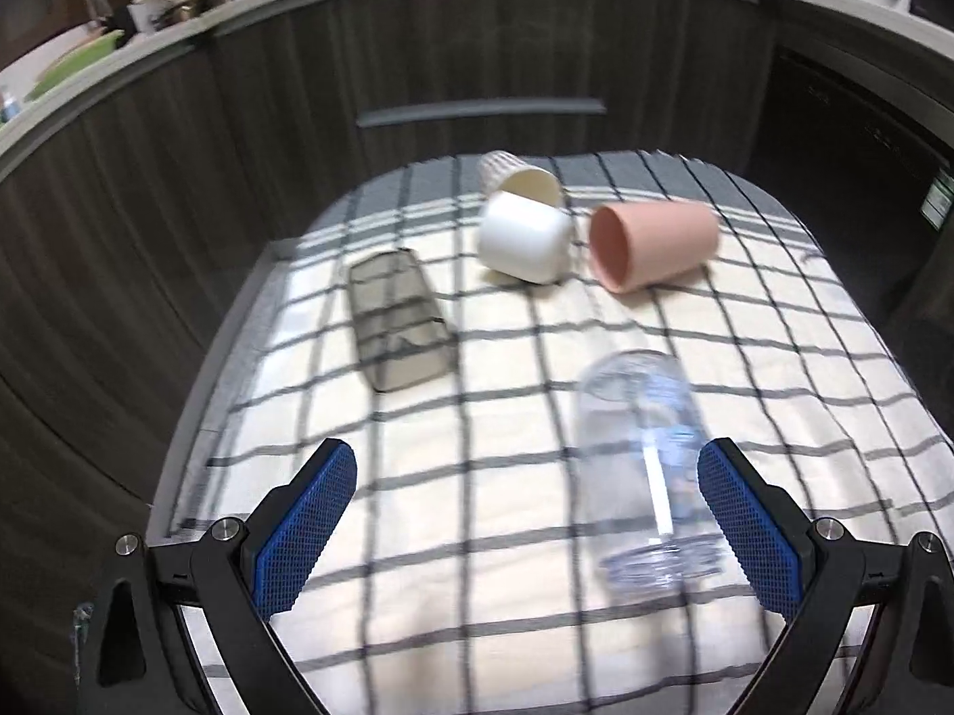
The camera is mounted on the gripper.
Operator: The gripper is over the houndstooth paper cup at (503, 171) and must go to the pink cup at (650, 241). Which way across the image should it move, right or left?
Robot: right
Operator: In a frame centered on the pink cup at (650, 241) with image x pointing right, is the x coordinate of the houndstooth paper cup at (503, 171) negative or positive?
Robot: negative
